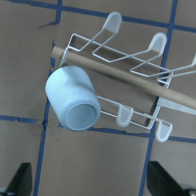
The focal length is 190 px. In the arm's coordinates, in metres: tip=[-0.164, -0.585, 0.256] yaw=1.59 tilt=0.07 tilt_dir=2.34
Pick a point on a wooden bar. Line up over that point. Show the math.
Wooden bar: pixel (126, 80)
Spot straight below the gripper: (74, 120)
Gap right in the image ≈ 0.056 m
Gap up in the image ≈ 0.077 m
Image right, in the arm's axes = (cos(yaw), sin(yaw)) = (cos(1.59), sin(1.59)) = (-0.019, 1.000)
Image up, in the arm's axes = (-sin(yaw), cos(yaw)) = (-1.000, -0.019)
Move = gap right · image right + gap up · image up = 0.056 · (-0.019, 1.000) + 0.077 · (-1.000, -0.019) = (-0.078, 0.055) m
New position = tip + move = (-0.164, -0.585) + (-0.078, 0.055) = (-0.242, -0.530) m
Length of the move = √((-0.078)² + 0.055²) = 0.095 m
Already lined up (within 0.02 m)? 0.095 ≥ 0.02, so no
